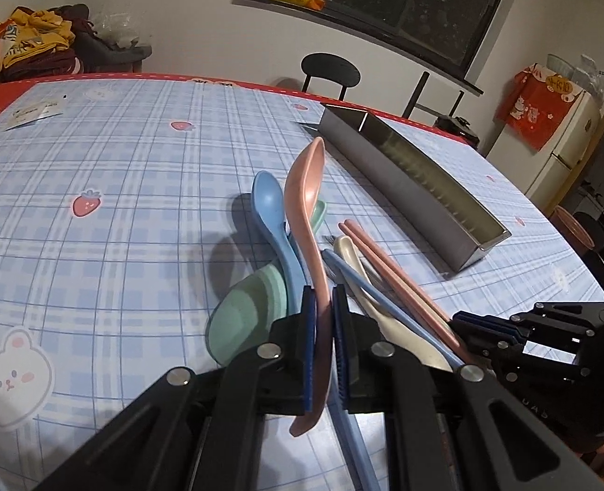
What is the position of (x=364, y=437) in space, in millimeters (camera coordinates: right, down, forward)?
(31, 102, 125)

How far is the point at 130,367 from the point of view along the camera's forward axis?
0.381ft

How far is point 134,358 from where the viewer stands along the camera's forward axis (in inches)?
4.73

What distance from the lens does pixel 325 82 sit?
118.4cm

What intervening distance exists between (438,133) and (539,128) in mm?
1364

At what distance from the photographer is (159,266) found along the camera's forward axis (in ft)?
0.535

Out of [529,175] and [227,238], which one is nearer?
[227,238]

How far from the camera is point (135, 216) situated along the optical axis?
18.2cm

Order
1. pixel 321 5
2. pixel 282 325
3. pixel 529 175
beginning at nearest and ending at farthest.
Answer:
pixel 282 325
pixel 321 5
pixel 529 175

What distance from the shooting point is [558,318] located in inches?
5.62

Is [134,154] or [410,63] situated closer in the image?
[134,154]

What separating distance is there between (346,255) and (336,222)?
53 mm

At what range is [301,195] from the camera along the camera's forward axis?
13.3 centimetres

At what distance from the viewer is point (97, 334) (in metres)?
0.119

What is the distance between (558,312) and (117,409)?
0.278m

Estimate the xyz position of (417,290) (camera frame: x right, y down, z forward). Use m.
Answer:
(0.083, 0.034, 0.195)

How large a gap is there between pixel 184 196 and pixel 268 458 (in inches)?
7.43

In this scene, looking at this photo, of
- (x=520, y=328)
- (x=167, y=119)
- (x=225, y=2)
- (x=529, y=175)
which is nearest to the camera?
(x=520, y=328)

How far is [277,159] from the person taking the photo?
0.295 meters

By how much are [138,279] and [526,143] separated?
210.2 centimetres

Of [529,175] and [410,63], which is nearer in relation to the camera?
[410,63]

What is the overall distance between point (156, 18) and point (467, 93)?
1.783m

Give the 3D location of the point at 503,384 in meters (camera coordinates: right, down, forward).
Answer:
(0.113, 0.083, 0.122)
